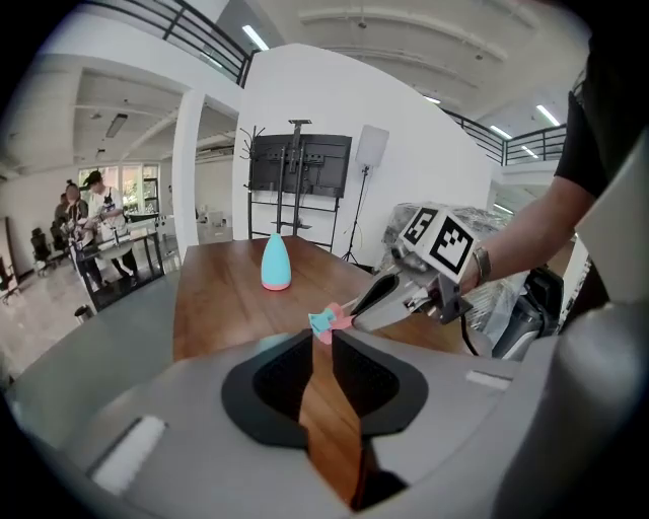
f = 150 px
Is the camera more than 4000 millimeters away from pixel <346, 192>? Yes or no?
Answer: no
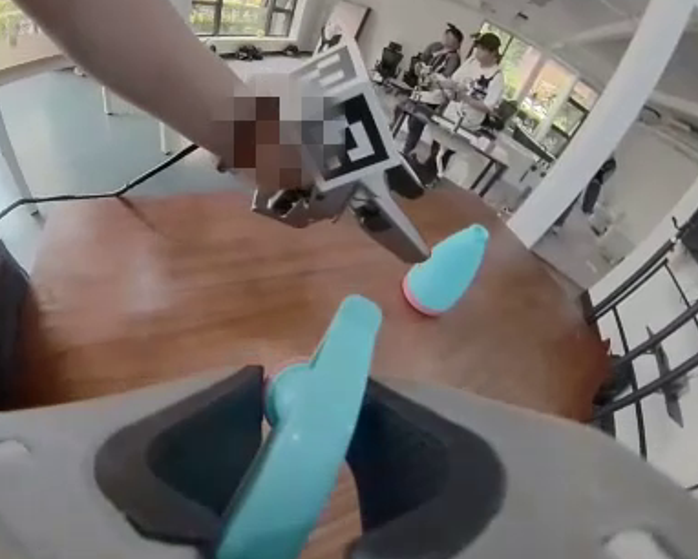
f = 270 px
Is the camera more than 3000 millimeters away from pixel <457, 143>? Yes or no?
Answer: no
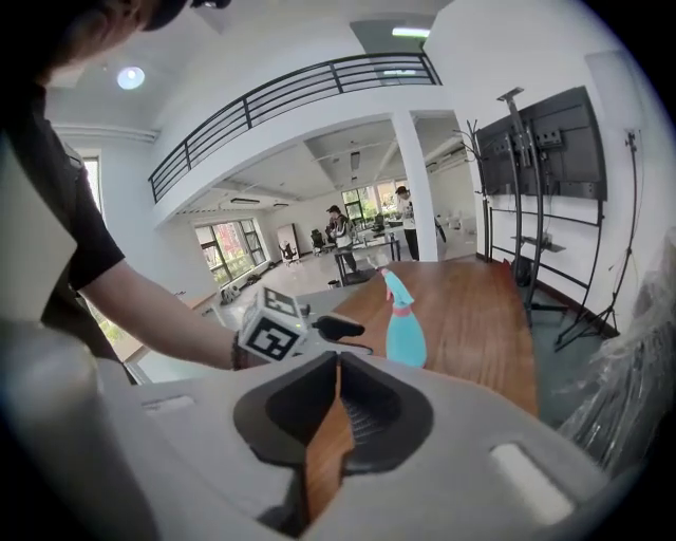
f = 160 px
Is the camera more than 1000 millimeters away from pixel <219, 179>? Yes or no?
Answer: yes
